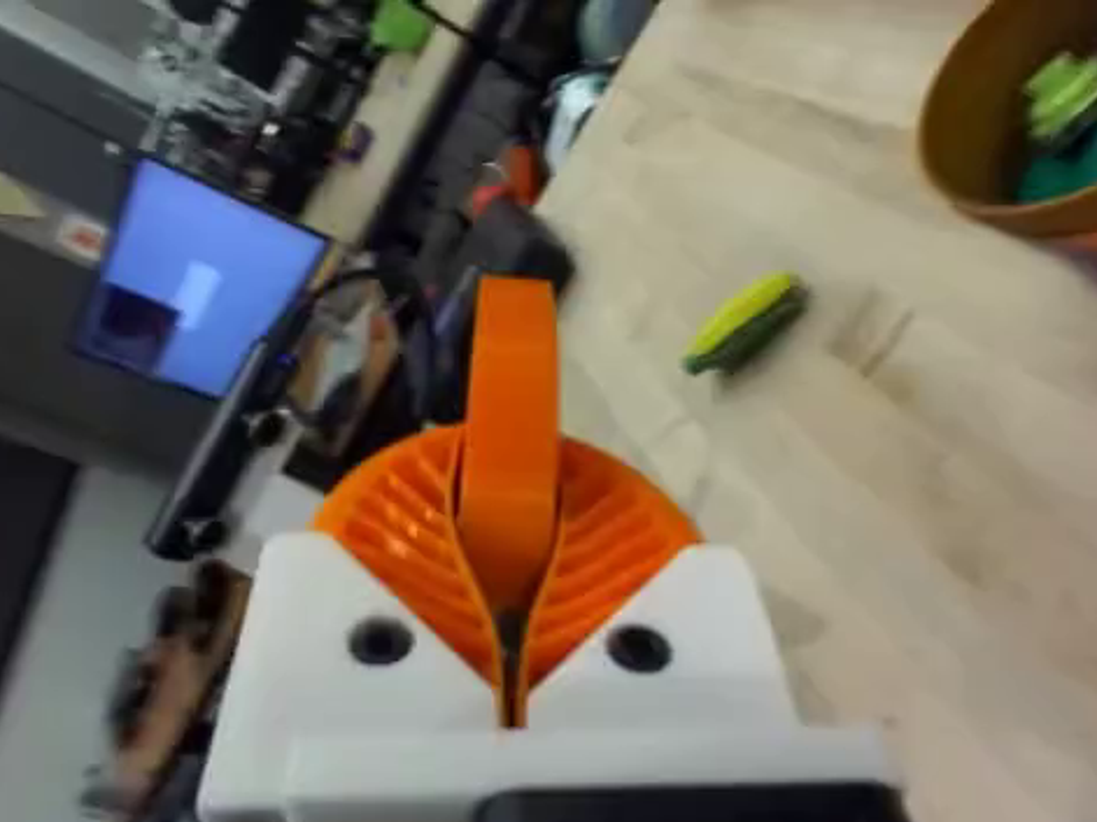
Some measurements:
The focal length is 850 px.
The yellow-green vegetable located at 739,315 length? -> 88 mm.
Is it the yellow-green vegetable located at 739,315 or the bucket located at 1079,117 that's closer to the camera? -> The bucket.
